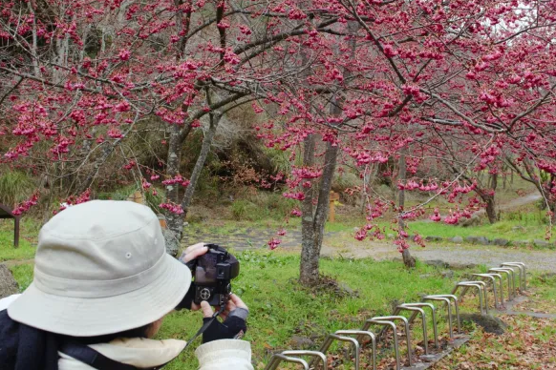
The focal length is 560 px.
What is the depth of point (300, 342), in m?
5.844
